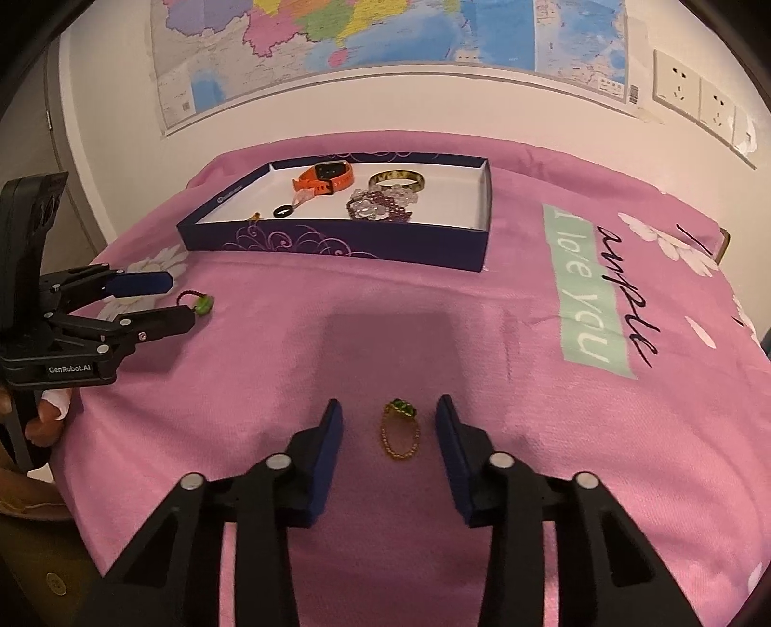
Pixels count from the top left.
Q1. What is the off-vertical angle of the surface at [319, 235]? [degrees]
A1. 2

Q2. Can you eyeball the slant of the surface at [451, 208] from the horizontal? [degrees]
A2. 2

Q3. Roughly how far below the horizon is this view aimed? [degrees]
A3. 44

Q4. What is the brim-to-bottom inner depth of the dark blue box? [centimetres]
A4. 2.8

